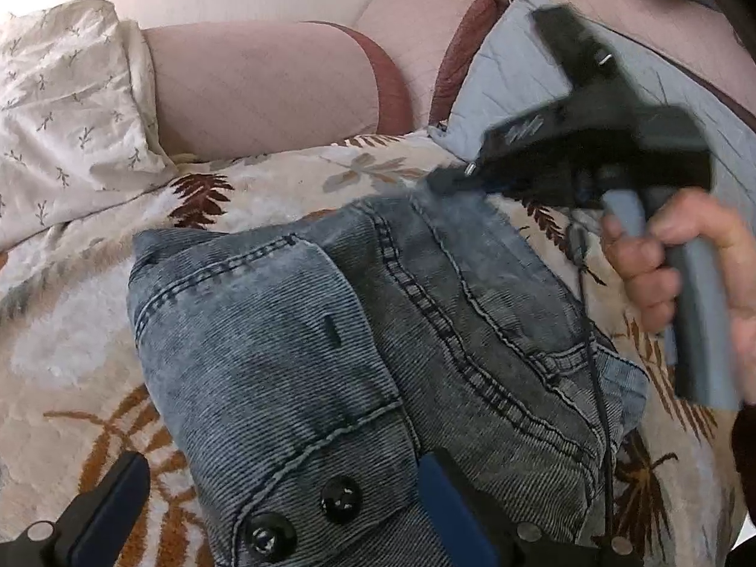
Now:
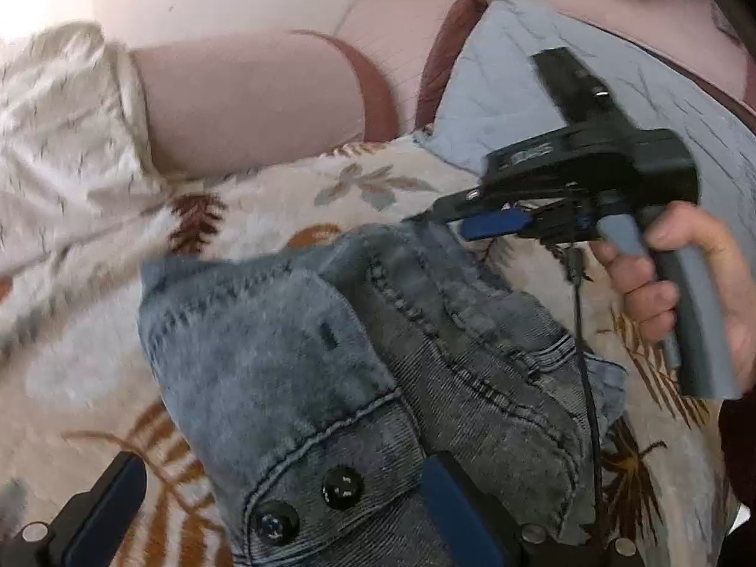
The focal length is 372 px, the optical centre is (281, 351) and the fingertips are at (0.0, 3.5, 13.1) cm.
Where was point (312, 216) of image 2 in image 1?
[320, 202]
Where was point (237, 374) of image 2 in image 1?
[228, 364]
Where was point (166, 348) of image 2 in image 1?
[152, 328]
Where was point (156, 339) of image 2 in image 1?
[142, 317]
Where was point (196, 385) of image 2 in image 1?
[181, 371]
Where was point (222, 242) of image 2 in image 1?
[226, 222]
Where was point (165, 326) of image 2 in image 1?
[152, 303]
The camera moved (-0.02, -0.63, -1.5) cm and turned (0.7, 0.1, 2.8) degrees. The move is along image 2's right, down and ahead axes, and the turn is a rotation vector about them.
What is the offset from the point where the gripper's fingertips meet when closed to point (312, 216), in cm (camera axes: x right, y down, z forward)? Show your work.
Same point in image 1: (320, 202)
Lens distortion: too large to triangulate
Estimated depth: about 33.7 cm
Right of the camera: about 2.9 cm
Down from the camera: about -12.8 cm
Offset = (right, down, depth) - fingertips = (2.9, -12.8, 33.7) - (0.0, 3.5, 13.1) = (2.9, -16.3, 20.6) cm
Between the fingers? no
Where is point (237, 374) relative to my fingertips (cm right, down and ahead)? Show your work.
Same point in image 1: (228, 364)
Lens distortion: small
With the camera's turn undone = (228, 364) rotated by (-0.7, -0.1, -2.8) degrees = (228, 371)
Parallax in x = 228 - 237 = -9 px, too small to triangulate
Estimated depth: about 14.1 cm
Right of the camera = (x - centre x) * depth / focal length = (237 - 281) * 14.1 / 372 = -1.7 cm
Down from the camera = (y - centre y) * depth / focal length = (374 - 351) * 14.1 / 372 = 0.9 cm
Offset = (right, down, depth) - fingertips = (-1.7, 0.9, 14.1) - (0.0, 3.5, 13.1) = (-1.7, -2.6, 1.0) cm
Between the fingers? no
